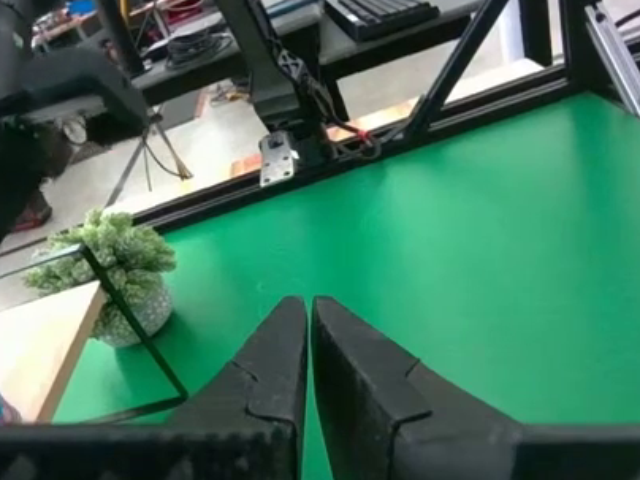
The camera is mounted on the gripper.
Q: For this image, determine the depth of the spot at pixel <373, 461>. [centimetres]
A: About 6.7 centimetres.
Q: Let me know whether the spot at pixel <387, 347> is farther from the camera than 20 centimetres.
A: No.
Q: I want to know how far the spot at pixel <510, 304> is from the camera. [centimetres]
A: About 44.7 centimetres.
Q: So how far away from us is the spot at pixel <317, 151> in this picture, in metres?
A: About 0.726 metres.
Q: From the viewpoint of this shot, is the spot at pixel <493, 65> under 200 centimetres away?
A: Yes.
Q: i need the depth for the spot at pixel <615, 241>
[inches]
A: About 18.5 inches.
